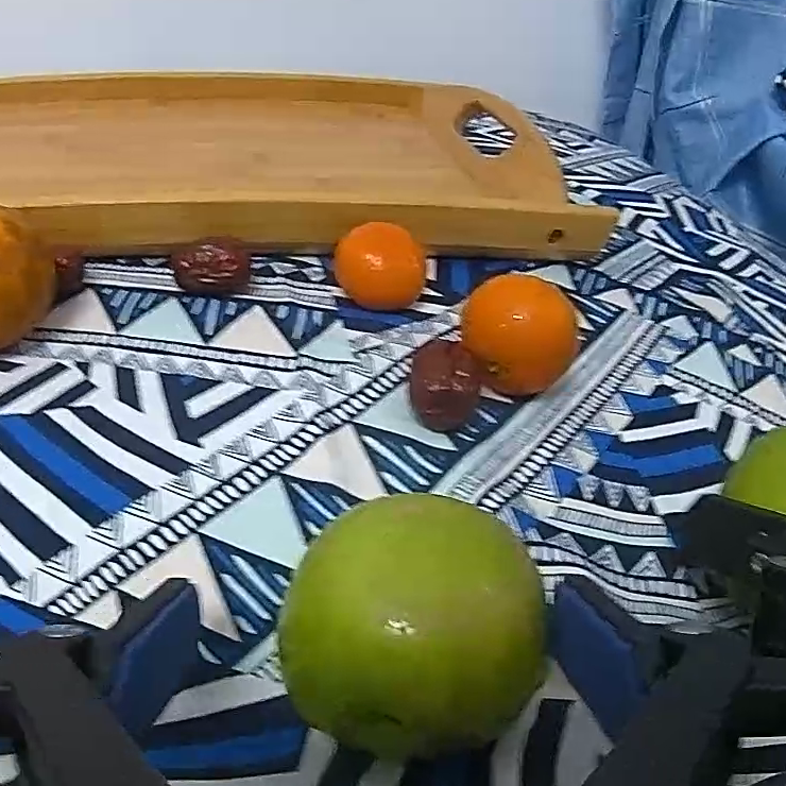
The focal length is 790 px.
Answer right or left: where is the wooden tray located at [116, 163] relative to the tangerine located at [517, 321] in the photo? Left
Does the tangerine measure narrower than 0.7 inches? No
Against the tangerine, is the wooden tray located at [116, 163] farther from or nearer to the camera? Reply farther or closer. Farther
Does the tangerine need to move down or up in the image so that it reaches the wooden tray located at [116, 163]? Up
